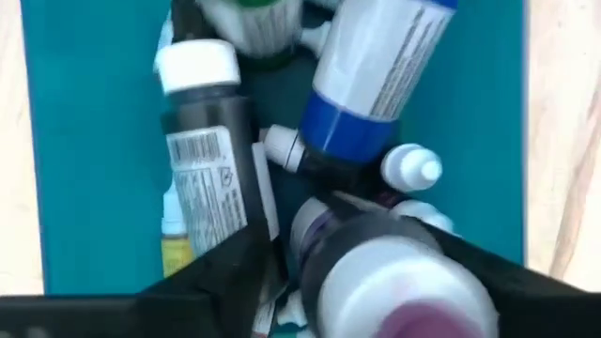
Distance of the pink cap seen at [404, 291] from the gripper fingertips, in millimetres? 59 mm
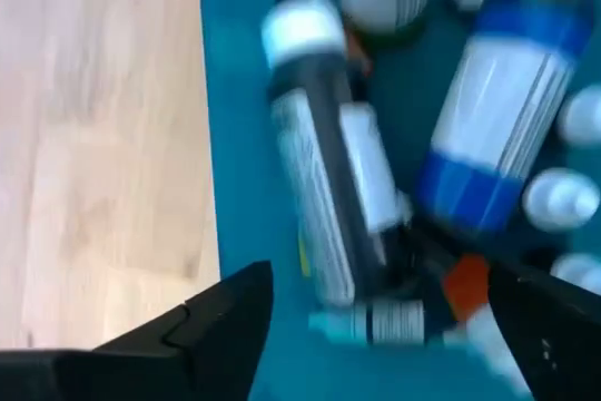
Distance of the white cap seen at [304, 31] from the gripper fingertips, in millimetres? 76 mm
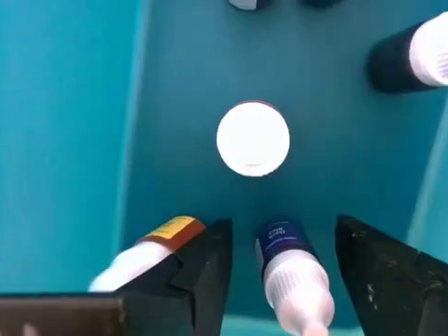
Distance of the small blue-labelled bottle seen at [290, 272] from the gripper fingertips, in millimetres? 32 mm
